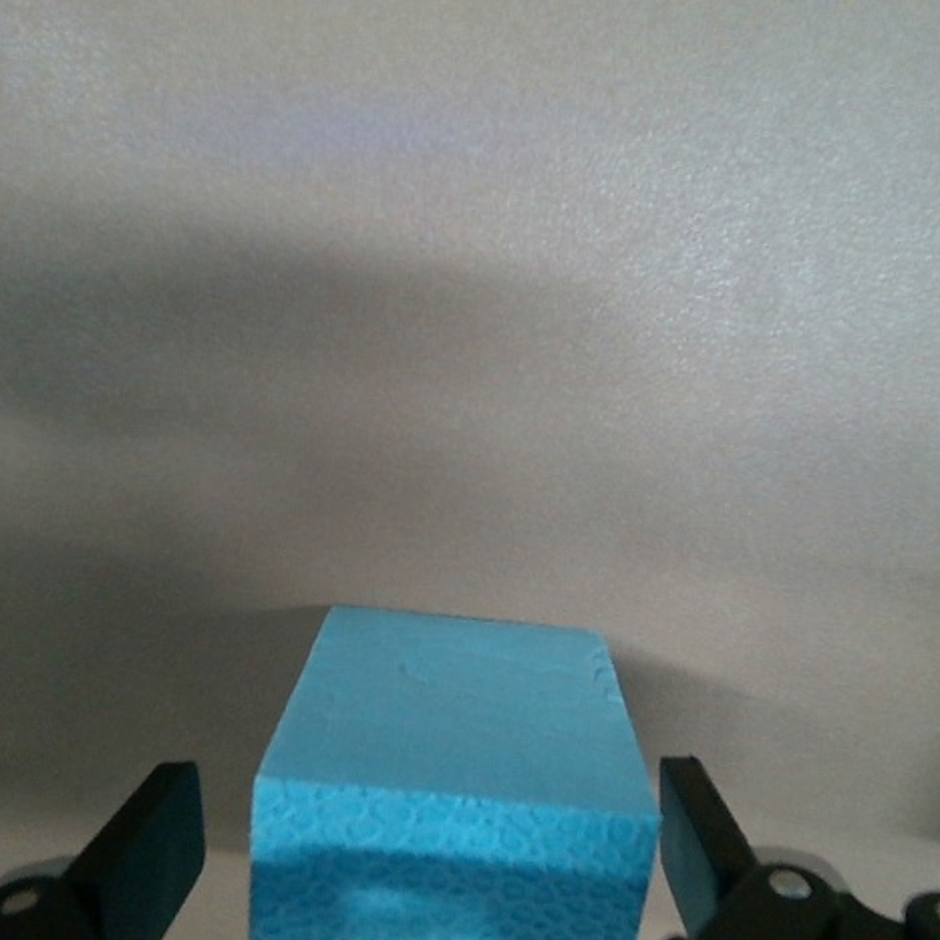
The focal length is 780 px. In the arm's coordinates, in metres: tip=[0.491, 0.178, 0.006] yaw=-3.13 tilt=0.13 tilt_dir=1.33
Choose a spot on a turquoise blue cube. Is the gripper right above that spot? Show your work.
Turquoise blue cube: at (455, 796)
Going straight down, the gripper lands at: (436, 740)
Error right in the image ≈ 0.008 m
Error up in the image ≈ 0.029 m (measured in the arm's xy plane; from this camera angle, the point appears below the landing spot)
Image right, in the arm's axes = (cos(yaw), sin(yaw)) = (cos(-3.13), sin(-3.13)) = (-1.000, -0.012)
Image up, in the arm's axes = (-sin(yaw), cos(yaw)) = (0.012, -1.000)
Move = error right * image right + error up * image up = 0.008 * (-1.000, -0.012) + 0.029 * (0.012, -1.000) = (-0.008, -0.029) m
New position = tip + move = (0.491, 0.178) + (-0.008, -0.029) = (0.483, 0.149) m
Length of the move = sqrt((-0.008)^2 + (-0.029)^2) = 0.030 m
Lined up (within 0.02 m)? 0.030 >= 0.02, so no
